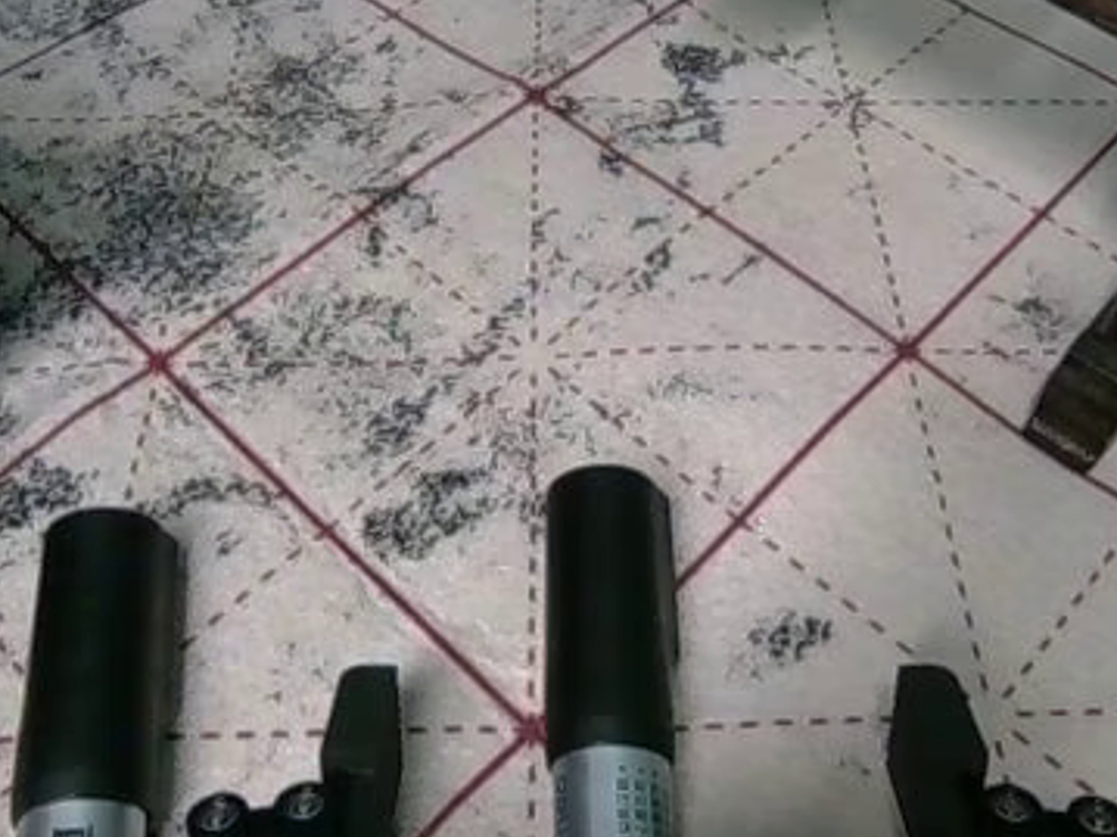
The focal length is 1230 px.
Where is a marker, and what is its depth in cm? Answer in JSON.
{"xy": [110, 589], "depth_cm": 18.4}
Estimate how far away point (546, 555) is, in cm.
19.5
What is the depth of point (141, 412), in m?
0.224
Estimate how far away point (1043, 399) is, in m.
0.215
